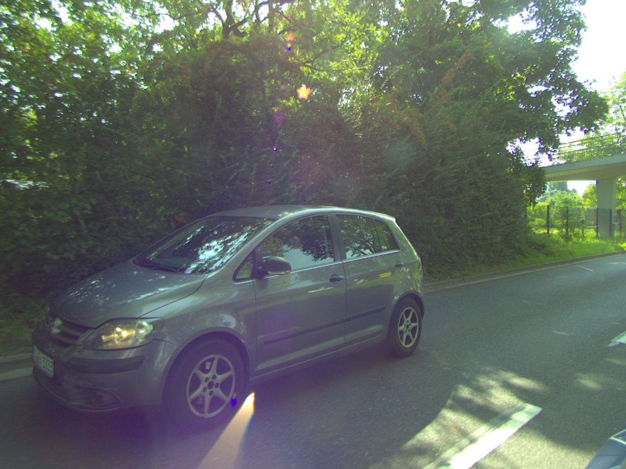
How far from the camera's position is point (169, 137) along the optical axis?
20.4ft

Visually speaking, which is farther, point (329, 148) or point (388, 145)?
point (388, 145)

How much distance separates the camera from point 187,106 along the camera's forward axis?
6.14 metres

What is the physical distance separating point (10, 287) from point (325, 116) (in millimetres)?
5574

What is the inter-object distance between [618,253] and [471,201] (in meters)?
11.0

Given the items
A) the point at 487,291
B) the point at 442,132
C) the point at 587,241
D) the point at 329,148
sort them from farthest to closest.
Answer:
the point at 587,241 → the point at 442,132 → the point at 487,291 → the point at 329,148

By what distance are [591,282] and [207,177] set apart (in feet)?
29.1

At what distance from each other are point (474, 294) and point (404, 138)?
3.22 m

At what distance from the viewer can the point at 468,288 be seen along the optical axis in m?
9.66

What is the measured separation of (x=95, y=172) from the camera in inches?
207

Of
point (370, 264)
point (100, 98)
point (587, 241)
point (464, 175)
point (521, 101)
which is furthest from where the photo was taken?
point (587, 241)

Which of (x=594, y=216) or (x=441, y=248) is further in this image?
(x=594, y=216)

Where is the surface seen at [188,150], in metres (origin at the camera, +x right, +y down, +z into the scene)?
(-1.86, -1.21, 6.55)

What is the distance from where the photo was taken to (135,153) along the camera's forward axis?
6830 mm

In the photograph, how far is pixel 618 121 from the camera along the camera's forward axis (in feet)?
119

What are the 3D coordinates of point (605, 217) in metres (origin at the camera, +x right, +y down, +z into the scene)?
(18.17, -1.11, 30.71)

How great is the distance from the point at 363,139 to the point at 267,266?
5161 mm

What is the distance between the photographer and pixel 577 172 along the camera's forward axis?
31.5 metres

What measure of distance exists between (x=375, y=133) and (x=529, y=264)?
730 centimetres

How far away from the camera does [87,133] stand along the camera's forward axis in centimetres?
567

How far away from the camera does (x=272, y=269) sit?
508 cm

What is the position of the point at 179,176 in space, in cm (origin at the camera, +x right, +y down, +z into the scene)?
(-197, -83, 651)
